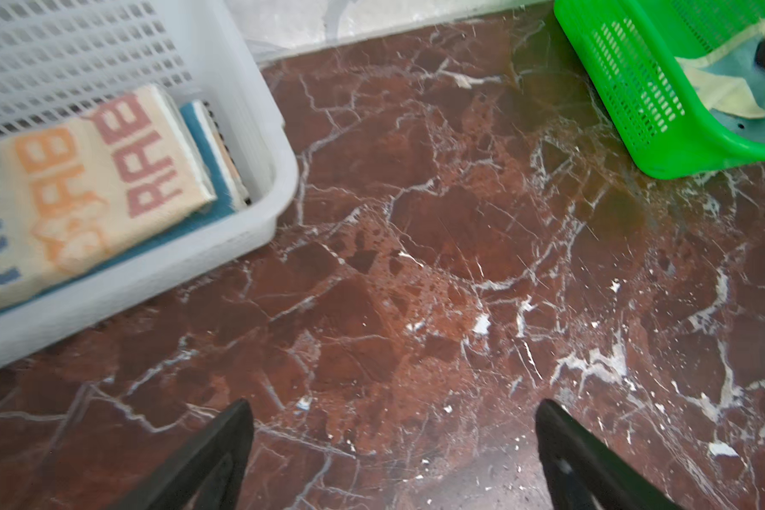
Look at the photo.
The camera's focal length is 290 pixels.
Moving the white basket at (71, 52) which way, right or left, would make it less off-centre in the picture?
right
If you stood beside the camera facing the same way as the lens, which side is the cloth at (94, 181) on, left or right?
left
